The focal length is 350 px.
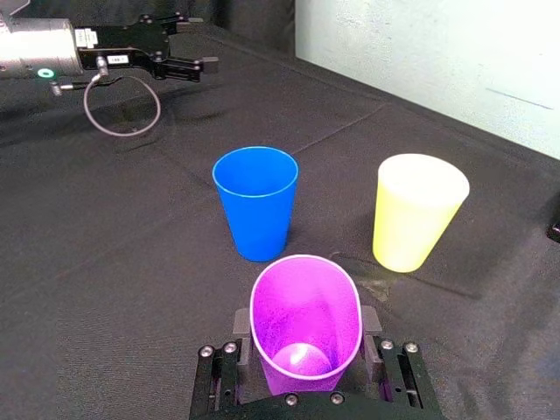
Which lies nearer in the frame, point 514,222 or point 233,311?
point 233,311

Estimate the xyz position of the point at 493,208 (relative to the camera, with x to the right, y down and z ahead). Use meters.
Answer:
(0.214, -0.007, 0.349)

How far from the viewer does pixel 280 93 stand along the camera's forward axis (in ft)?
1.806

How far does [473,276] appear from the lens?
0.942 ft

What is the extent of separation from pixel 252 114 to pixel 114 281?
1.013ft

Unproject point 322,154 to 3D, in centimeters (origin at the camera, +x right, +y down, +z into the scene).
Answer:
(4.7, -7.4, 42.0)

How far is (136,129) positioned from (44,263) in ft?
0.759

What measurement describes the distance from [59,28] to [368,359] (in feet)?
1.383

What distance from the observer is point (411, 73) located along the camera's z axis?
791mm

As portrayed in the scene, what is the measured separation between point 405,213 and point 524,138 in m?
0.596

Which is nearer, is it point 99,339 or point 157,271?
point 99,339

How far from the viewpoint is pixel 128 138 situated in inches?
17.49

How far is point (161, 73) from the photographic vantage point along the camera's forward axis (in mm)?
397

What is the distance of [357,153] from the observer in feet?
1.384

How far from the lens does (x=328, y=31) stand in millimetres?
924

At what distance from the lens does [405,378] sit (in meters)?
0.147

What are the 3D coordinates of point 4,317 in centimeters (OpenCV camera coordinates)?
(-20.9, 7.6, 25.6)

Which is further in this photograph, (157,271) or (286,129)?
(286,129)

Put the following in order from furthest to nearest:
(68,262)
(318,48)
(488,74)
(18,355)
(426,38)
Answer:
(318,48) > (426,38) > (488,74) > (68,262) > (18,355)

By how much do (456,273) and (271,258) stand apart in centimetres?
15.6

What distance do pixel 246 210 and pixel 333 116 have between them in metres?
0.298

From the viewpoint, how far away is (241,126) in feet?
1.543

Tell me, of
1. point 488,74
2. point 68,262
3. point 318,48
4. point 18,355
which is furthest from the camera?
point 318,48
